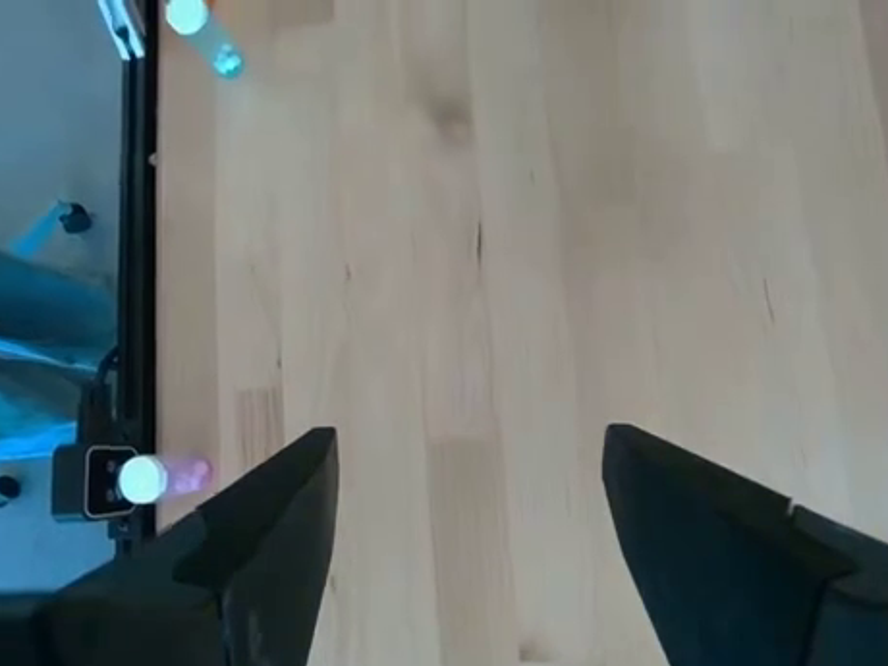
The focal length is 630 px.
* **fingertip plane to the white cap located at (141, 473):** 8.5 inches.
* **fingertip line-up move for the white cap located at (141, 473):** 6.8 inches to the left, 5.6 inches down.
